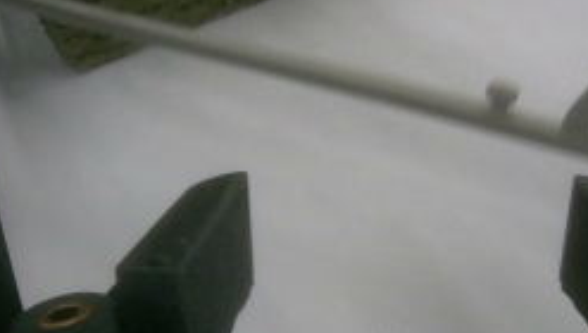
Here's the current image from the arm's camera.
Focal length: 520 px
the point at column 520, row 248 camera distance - 241 mm
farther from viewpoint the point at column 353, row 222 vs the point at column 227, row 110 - The point at column 227, row 110
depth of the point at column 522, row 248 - 241 mm
